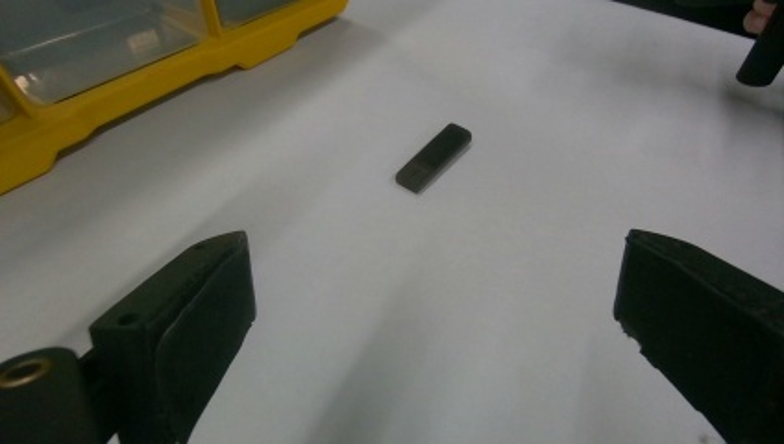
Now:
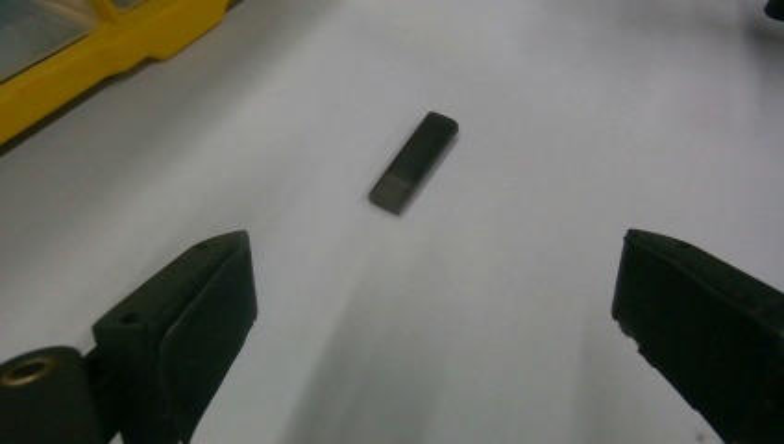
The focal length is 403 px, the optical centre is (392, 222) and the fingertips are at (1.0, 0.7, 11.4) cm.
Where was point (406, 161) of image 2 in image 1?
[427, 154]
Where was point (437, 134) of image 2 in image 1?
[454, 139]
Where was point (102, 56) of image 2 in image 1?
[206, 59]
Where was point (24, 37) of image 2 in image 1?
[160, 39]
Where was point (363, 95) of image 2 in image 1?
[397, 108]
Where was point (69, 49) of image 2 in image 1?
[185, 51]
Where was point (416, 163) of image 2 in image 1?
[435, 157]
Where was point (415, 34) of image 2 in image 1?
[444, 68]
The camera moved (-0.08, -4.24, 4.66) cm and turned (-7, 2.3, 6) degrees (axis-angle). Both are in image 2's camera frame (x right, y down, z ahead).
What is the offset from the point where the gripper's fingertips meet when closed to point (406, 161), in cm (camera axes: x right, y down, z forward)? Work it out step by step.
Match in image 1: (427, 154)
Lens distortion: small
Corrected for the turn = (427, 154) rotated by (7, -2.3, -6) degrees = (401, 100)
Parallax in y = 100 - 161 = -61 px
Pixels from centre = 100 - 222 = -122 px
Depth = (focal length * move down - pixels from centre * move ahead) / parallax = (403 * (-4.24) - (-122) * 4.66) / (-61) = (-1708.72 - (-568.52)) / (-61) = -1140.2 / (-61) = 18.7 cm
Right of the camera = (x - centre x) * depth / focal length = (406 - 392) * 18.7 / 403 = 0.6 cm
Down from the camera = (y - centre y) * depth / focal length = (161 - 222) * 18.7 / 403 = -2.8 cm
From the fingertips = (right, down, depth) - fingertips = (0.6, -2.8, 18.7) - (1.0, 0.7, 11.4) = (-0.4, -3.5, 7.3) cm
Between the fingers? no
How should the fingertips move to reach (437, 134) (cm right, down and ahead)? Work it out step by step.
Match in image 1: (454, 139)
Lens distortion: small
Corrected for the turn = (454, 139) rotated by (7, -2.3, -6) degrees = (428, 81)
Parallax in y = 81 - 134 = -53 px
Pixels from centre = 81 - 222 = -141 px
Depth = (focal length * move down - pixels from centre * move ahead) / parallax = (403 * (-4.24) - (-141) * 4.66) / (-53) = (-1708.72 - (-657.06)) / (-53) = -1051.66 / (-53) = 19.8 cm
Right of the camera = (x - centre x) * depth / focal length = (437 - 392) * 19.8 / 403 = 2.2 cm
Down from the camera = (y - centre y) * depth / focal length = (134 - 222) * 19.8 / 403 = -4.3 cm
From the fingertips = (right, down, depth) - fingertips = (2.2, -4.3, 19.8) - (1.0, 0.7, 11.4) = (1.2, -5.0, 8.4) cm
Between the fingers? no
